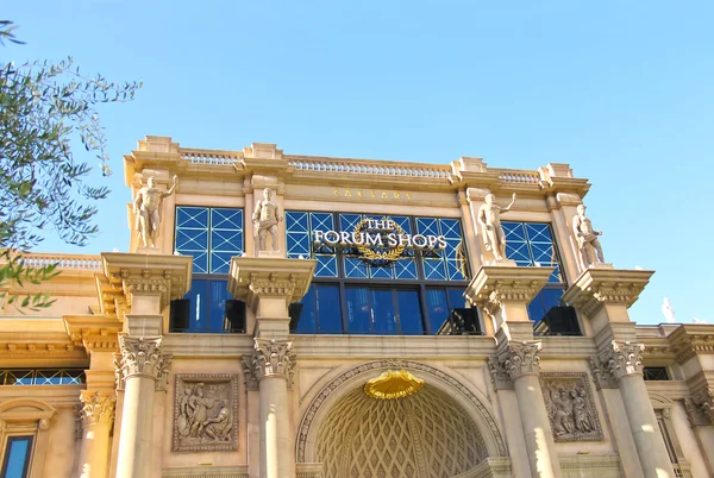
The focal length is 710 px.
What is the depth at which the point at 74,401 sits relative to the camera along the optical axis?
86.3 feet

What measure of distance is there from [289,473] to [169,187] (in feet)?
40.6

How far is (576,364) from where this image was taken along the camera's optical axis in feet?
91.8

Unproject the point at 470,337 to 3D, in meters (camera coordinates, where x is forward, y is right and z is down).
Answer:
(27.33, 4.35, 3.76)

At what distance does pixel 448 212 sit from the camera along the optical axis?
102 ft

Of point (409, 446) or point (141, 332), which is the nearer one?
point (141, 332)

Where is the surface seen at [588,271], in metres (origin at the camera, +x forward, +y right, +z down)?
(28.20, 9.15, 1.29)

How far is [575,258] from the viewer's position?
1211 inches

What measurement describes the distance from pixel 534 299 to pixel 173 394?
14915 mm

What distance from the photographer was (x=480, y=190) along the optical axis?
3142 cm

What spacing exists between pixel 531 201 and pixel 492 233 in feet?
14.1

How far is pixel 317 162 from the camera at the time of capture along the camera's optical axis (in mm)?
31156

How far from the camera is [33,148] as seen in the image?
1488 cm

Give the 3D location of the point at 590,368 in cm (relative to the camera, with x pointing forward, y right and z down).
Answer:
(2784, 913, 504)

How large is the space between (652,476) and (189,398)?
53.0ft

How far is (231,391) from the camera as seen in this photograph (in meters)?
24.6

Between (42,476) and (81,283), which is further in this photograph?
(81,283)

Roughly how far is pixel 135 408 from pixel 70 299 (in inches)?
417

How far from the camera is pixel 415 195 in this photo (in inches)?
1229

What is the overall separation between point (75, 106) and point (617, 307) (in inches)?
846
